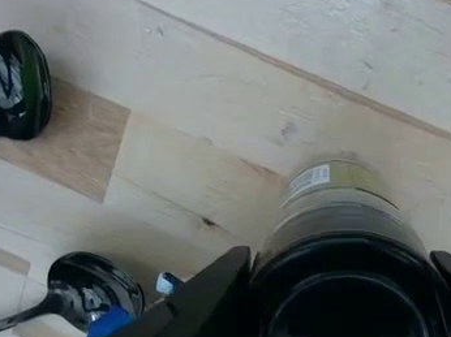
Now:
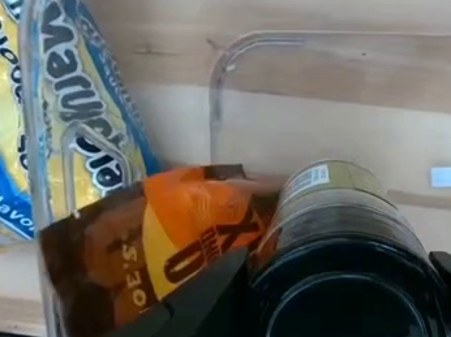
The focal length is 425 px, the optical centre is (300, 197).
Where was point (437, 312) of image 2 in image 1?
on the gripper
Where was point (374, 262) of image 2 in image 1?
on the gripper
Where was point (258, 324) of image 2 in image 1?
on the gripper
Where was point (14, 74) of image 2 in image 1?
out of view
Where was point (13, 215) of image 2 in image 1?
out of view
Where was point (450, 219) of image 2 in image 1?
out of view
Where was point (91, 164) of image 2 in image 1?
out of view
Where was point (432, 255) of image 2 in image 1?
on the gripper
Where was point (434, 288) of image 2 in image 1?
on the gripper
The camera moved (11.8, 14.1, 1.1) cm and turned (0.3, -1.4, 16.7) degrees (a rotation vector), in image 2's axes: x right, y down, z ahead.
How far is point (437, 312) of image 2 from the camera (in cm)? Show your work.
Same point in image 1: it moves with the camera, so can't triangulate
Depth ≈ 8.1 cm
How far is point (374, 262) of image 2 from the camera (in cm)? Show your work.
Same point in image 1: it moves with the camera, so can't triangulate
Depth ≈ 7.9 cm
